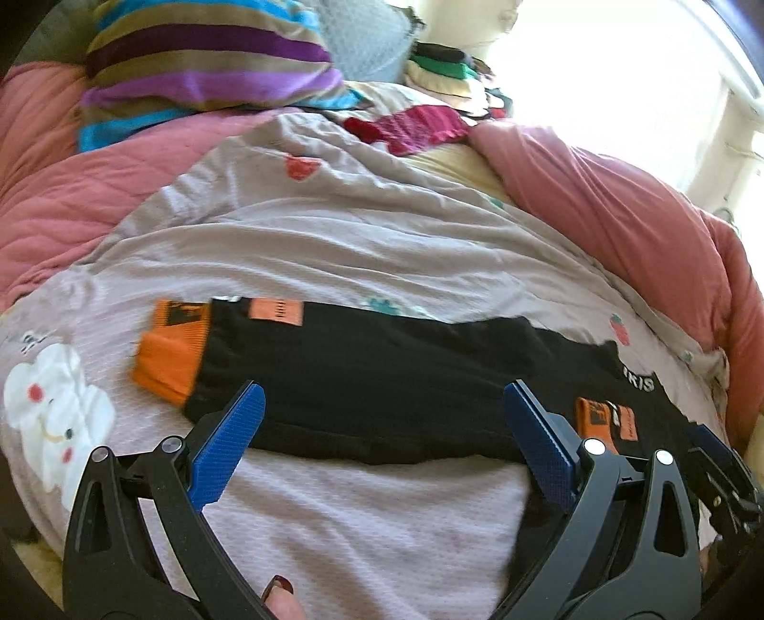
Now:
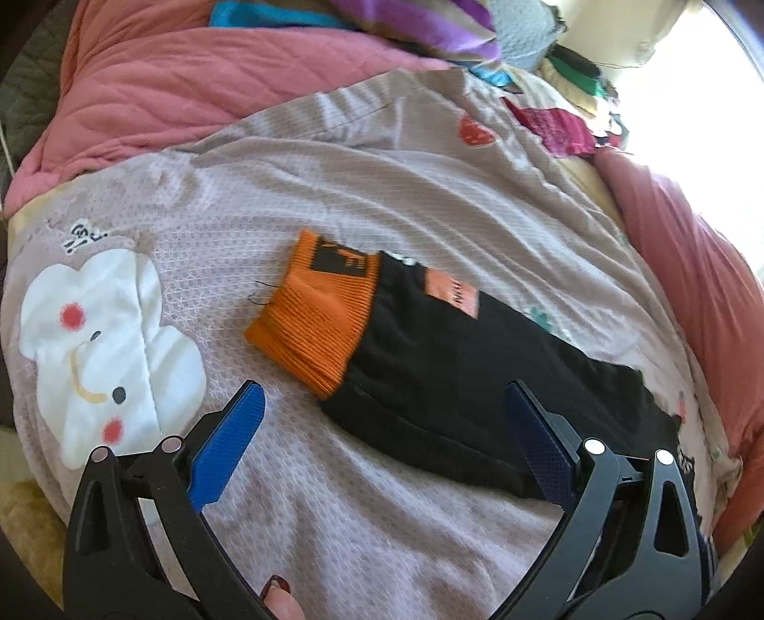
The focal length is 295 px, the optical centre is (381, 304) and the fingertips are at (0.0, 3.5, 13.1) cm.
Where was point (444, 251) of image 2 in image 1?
[270, 280]
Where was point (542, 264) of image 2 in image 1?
[375, 258]
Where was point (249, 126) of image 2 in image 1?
[122, 230]
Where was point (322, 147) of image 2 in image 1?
[171, 231]
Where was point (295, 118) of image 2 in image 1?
[151, 213]
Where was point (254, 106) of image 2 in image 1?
[122, 212]
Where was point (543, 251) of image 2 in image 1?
[374, 246]
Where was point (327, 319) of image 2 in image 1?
[175, 355]
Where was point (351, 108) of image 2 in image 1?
[192, 189]
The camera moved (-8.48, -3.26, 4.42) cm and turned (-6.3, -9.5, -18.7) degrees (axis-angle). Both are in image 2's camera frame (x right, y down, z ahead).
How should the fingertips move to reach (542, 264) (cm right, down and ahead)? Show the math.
Match in image 1: (375, 258)
Lens distortion: too large to triangulate
Depth ~ 24.2 cm
Right of the camera ~ 14.9 cm
Down from the camera ~ -3.7 cm
Offset = (right, down, depth) - fingertips = (14.9, -3.7, 24.2) - (0.0, 3.5, 13.1) = (14.9, -7.2, 11.1) cm
Would the fingertips close on that exact spot? no
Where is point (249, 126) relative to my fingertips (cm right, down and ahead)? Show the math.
Match in image 1: (122, 230)
Lens distortion: too large to triangulate
Depth ~ 19.0 cm
Right of the camera ~ -10.8 cm
Down from the camera ~ -14.5 cm
Offset = (right, down, depth) - fingertips = (-10.8, -14.5, 19.0) - (0.0, 3.5, 13.1) = (-10.8, -18.0, 5.9) cm
Would the fingertips close on that exact spot? no
